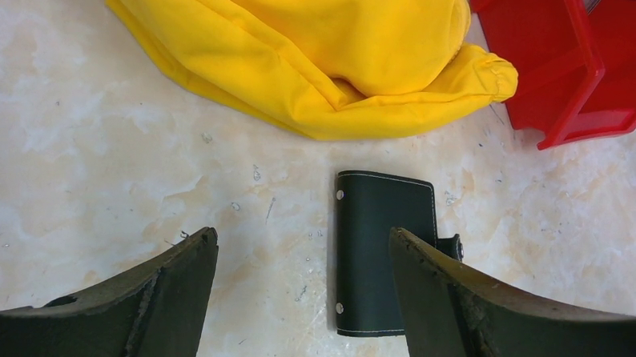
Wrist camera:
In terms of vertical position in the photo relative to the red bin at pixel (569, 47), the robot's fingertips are further down.
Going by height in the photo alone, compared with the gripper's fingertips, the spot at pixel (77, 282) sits lower.
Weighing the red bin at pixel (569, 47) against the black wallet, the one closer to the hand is the black wallet.
